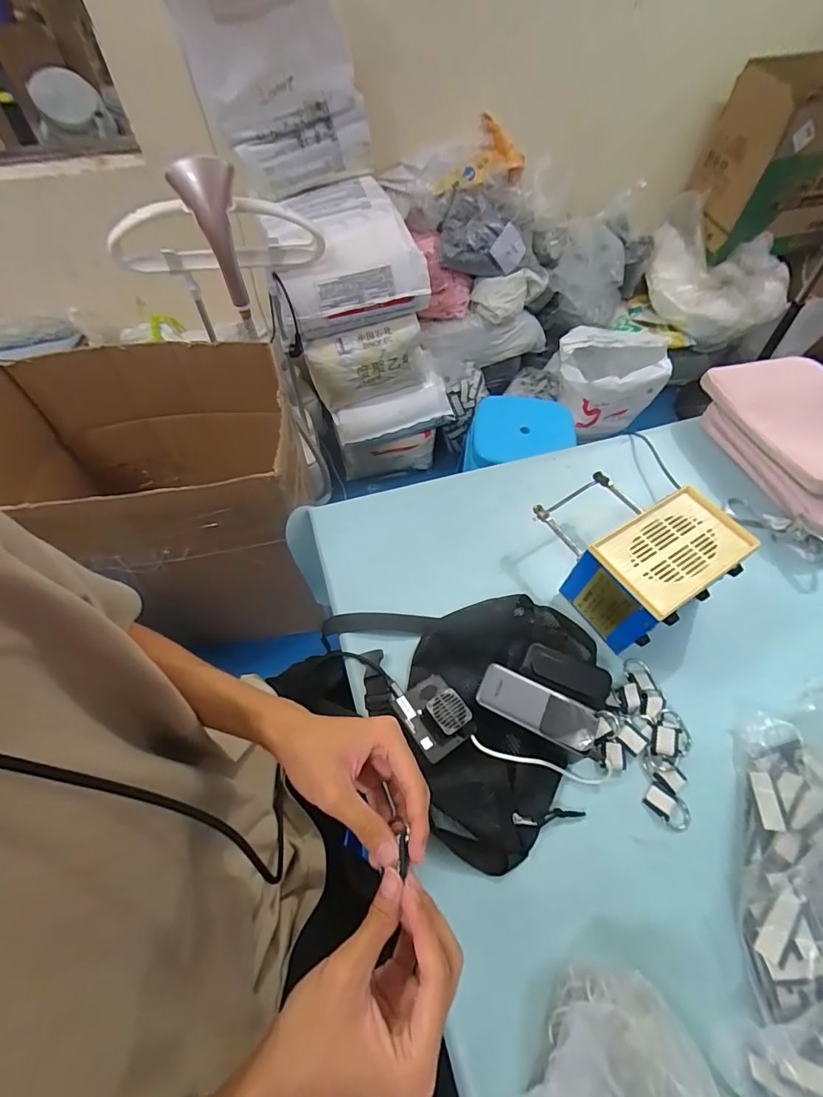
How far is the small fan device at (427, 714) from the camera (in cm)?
48.9
